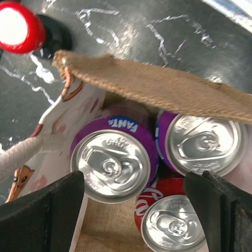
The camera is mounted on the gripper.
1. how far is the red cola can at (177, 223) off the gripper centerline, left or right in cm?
2.5 right
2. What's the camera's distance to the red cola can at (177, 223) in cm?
17.8
